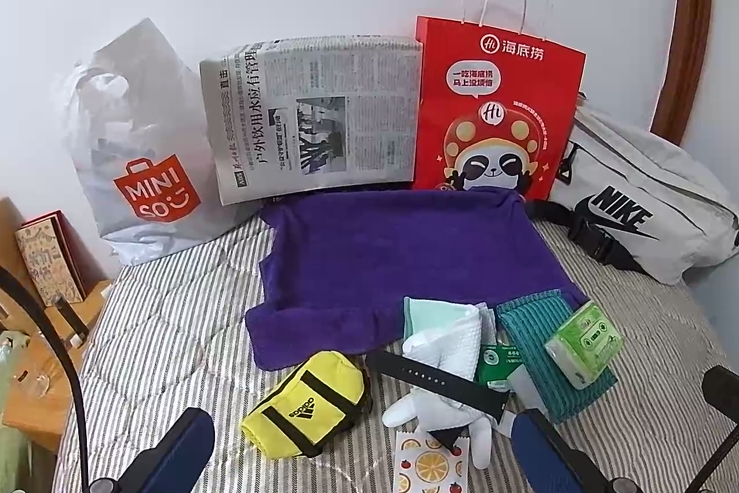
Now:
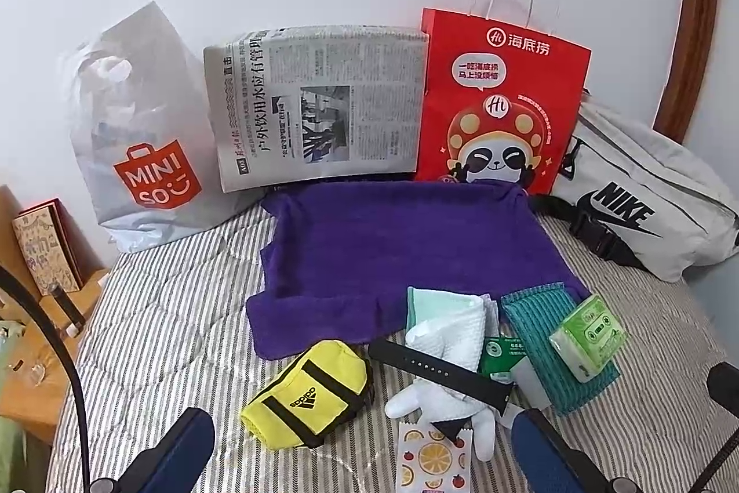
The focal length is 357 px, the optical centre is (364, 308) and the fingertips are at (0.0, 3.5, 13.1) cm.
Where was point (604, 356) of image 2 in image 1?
[600, 363]
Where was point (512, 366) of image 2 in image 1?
[509, 374]
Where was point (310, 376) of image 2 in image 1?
[308, 386]
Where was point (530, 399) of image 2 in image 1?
[527, 405]
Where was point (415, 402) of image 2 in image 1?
[412, 411]
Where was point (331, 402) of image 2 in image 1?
[329, 412]
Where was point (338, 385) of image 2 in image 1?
[335, 396]
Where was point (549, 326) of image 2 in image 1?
[545, 333]
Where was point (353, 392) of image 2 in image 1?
[351, 402]
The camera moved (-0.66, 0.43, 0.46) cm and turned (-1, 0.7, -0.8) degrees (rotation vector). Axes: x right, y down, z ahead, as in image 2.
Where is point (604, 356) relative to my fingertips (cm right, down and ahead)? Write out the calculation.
In image 1: (600, 363)
Lens distortion: too large to triangulate
Estimated depth ≈ 24.6 cm
Right of the camera ≈ 20.0 cm
Down from the camera ≈ 4.0 cm
Offset = (right, down, depth) - fingertips = (20.0, 4.0, 24.6) - (0.0, 3.5, 13.1) = (20.0, 0.5, 11.5) cm
Would closing now pinch that exact spot? no
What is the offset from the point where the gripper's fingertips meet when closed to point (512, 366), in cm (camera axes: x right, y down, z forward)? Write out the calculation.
In image 1: (509, 374)
Lens distortion: small
Corrected for the turn = (509, 374) rotated by (1, -0.7, 0.8) degrees = (503, 369)
Shift in x = 503 - 512 = -9 px, too small to triangulate
Estimated depth ≈ 31.8 cm
Right of the camera ≈ 14.2 cm
Down from the camera ≈ 5.5 cm
Offset = (right, down, depth) - fingertips = (14.2, 5.5, 31.8) - (0.0, 3.5, 13.1) = (14.2, 2.0, 18.7) cm
Would closing now pinch that exact spot? no
